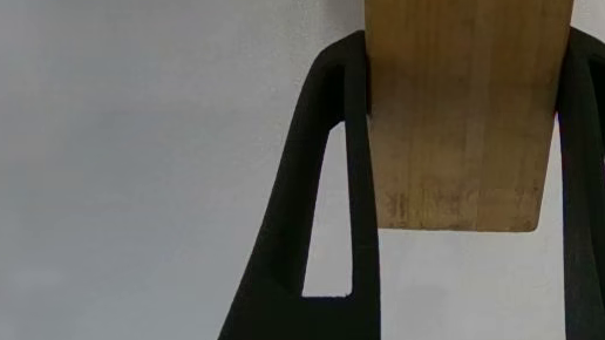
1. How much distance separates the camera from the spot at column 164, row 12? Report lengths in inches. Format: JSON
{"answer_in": 6.4}
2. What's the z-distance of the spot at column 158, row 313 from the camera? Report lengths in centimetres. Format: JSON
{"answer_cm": 21.0}
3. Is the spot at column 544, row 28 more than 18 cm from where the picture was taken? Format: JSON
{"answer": false}
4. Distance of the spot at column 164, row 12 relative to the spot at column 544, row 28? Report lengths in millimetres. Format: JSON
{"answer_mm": 85}
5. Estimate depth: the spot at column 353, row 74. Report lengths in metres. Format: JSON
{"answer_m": 0.118}
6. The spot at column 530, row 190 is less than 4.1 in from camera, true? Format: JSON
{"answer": false}
